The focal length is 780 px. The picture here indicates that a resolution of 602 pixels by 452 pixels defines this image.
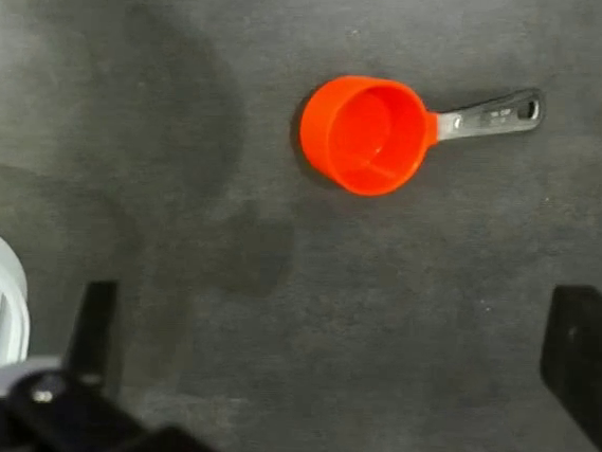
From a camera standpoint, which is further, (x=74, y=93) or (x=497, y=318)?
(x=497, y=318)

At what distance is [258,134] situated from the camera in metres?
0.398

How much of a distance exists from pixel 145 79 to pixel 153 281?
0.359 feet

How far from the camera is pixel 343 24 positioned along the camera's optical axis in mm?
386

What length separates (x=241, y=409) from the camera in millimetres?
446

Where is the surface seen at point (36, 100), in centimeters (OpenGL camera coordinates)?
(-13.4, 6.4, -38.1)

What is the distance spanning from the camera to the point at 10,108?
1.252ft

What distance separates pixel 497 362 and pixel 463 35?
0.180 m

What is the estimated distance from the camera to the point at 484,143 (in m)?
0.413

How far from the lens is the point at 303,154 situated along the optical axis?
40.4cm

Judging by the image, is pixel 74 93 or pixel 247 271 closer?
pixel 74 93

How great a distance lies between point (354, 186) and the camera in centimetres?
37.0

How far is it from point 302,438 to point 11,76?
0.851 ft

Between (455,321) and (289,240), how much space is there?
10.3 cm

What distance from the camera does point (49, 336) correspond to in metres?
0.423

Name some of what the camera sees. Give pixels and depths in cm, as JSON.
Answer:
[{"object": "red measuring cup", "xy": [365, 136], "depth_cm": 37.2}]

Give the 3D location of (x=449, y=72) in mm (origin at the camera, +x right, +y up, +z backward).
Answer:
(72, 76, -399)

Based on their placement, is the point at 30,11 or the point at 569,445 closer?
the point at 30,11
